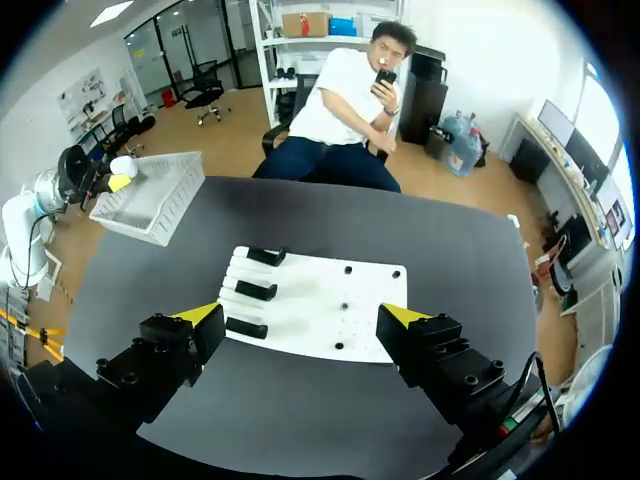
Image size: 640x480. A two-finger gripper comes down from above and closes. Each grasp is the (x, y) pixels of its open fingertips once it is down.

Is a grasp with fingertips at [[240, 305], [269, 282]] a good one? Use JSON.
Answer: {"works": true}

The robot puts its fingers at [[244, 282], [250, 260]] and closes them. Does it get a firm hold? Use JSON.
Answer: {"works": false, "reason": "finger_hits_object"}

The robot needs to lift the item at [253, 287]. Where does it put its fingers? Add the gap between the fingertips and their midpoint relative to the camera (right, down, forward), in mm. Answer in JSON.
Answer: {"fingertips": [[255, 306], [261, 282]], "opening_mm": 40, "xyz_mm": [-76, 93, 308]}

